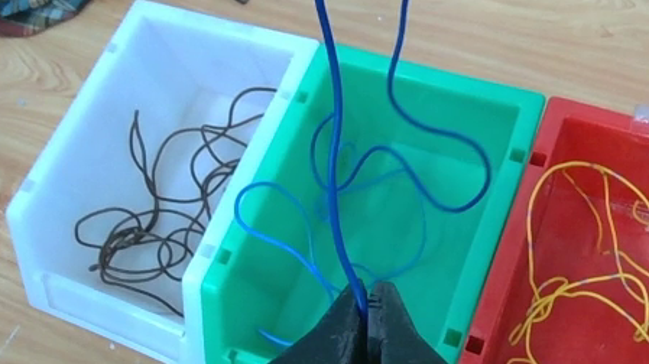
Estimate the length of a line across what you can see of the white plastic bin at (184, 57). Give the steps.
Physical span: about 18.3 cm
Edges: (94, 331), (199, 15)
Apparent span = sqrt((199 - 94)^2 + (331 - 15)^2) = 333 px
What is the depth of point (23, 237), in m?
0.323
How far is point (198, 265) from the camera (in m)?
0.290
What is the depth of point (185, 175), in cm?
39.7
